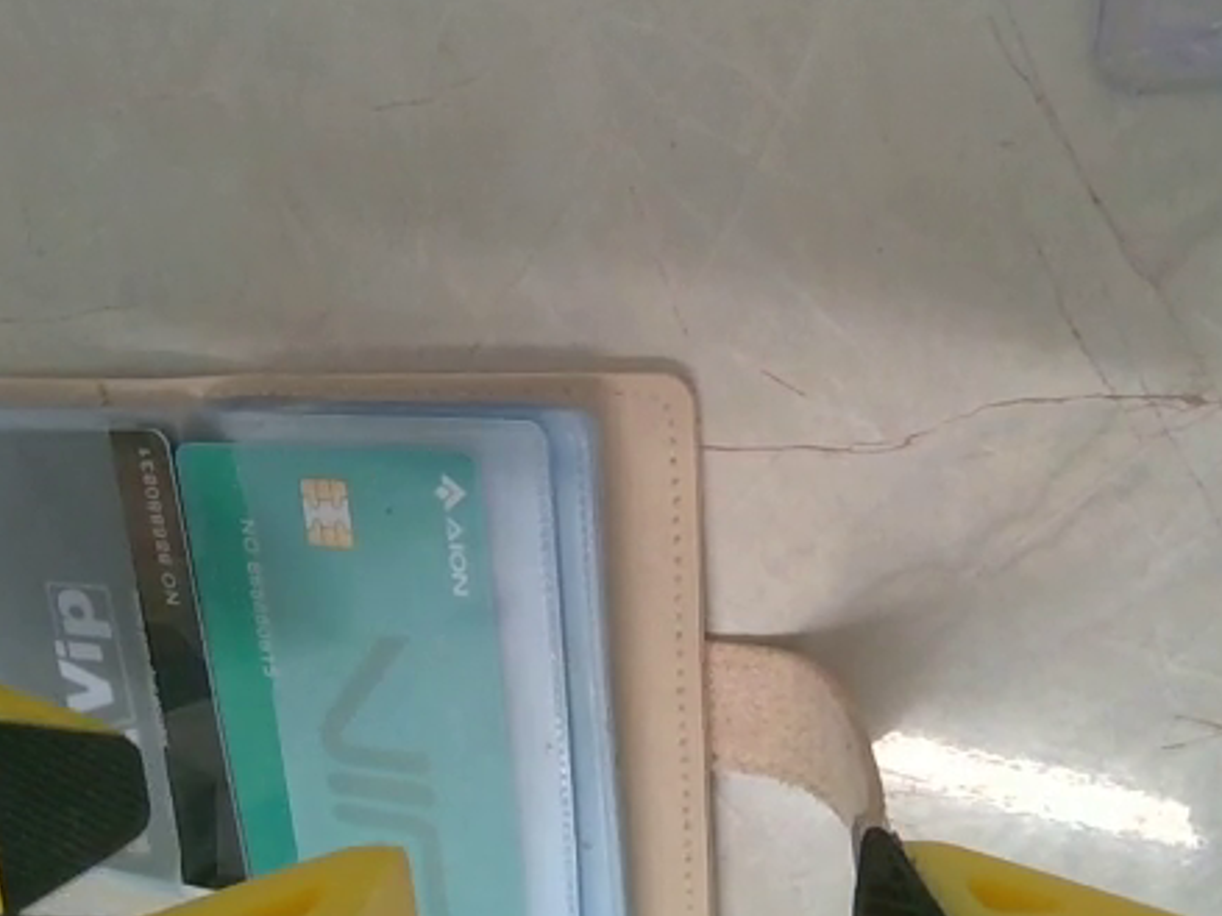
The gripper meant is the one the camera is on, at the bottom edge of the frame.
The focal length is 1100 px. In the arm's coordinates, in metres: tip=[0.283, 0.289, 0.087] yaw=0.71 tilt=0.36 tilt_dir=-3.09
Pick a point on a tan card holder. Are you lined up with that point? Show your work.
Tan card holder: pixel (652, 652)
Spot straight below the gripper: (783, 607)
Gap right in the image ≈ -0.020 m
Gap up in the image ≈ -0.009 m
Image right, in the arm's axes = (cos(yaw), sin(yaw)) = (cos(0.71), sin(0.71)) = (0.758, 0.652)
Image up, in the arm's axes = (-sin(yaw), cos(yaw)) = (-0.652, 0.758)
Move = gap right × image right + gap up × image up = -0.020 × (0.758, 0.652) + (-0.009) × (-0.652, 0.758) = (-0.009, -0.020) m
Goal = tip + move = (0.283, 0.289) + (-0.009, -0.020) = (0.274, 0.269) m
Length of the move = √((-0.009)² + (-0.020)²) = 0.022 m
Lined up (within 0.02 m)? 0.022 ≥ 0.02, so no
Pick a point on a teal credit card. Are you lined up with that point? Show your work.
Teal credit card: pixel (363, 680)
Spot straight below the gripper: (783, 607)
Gap right in the image ≈ -0.066 m
Gap up in the image ≈ -0.015 m
Image right, in the arm's axes = (cos(yaw), sin(yaw)) = (cos(0.71), sin(0.71)) = (0.758, 0.652)
Image up, in the arm's axes = (-sin(yaw), cos(yaw)) = (-0.652, 0.758)
Move = gap right × image right + gap up × image up = -0.066 × (0.758, 0.652) + (-0.015) × (-0.652, 0.758) = (-0.040, -0.054) m
Goal = tip + move = (0.283, 0.289) + (-0.040, -0.054) = (0.243, 0.235) m
Length of the move = √((-0.040)² + (-0.054)²) = 0.067 m
Lined up (within 0.02 m)? 0.067 ≥ 0.02, so no
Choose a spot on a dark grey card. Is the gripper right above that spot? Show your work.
Dark grey card: pixel (59, 652)
Spot straight below the gripper: (783, 607)
Gap right in the image ≈ -0.128 m
Gap up in the image ≈ -0.018 m
Image right, in the arm's axes = (cos(yaw), sin(yaw)) = (cos(0.71), sin(0.71)) = (0.758, 0.652)
Image up, in the arm's axes = (-sin(yaw), cos(yaw)) = (-0.652, 0.758)
Move = gap right × image right + gap up × image up = -0.128 × (0.758, 0.652) + (-0.018) × (-0.652, 0.758) = (-0.085, -0.097) m
Goal = tip + move = (0.283, 0.289) + (-0.085, -0.097) = (0.198, 0.192) m
Length of the move = √((-0.085)² + (-0.097)²) = 0.129 m
Lined up (within 0.02 m)? 0.129 ≥ 0.02, so no
